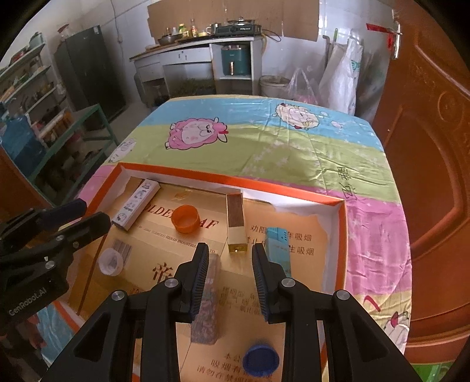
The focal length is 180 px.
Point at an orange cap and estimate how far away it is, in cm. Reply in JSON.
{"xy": [184, 219], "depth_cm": 19.4}
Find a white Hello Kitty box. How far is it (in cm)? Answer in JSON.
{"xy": [136, 208], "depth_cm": 19.7}
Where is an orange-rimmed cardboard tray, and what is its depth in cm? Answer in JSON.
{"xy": [229, 179], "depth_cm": 19.2}
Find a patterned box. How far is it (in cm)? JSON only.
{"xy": [207, 299], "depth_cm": 12.8}
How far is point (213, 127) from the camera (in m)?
0.309
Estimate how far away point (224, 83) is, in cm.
134.6
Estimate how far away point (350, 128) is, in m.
0.294
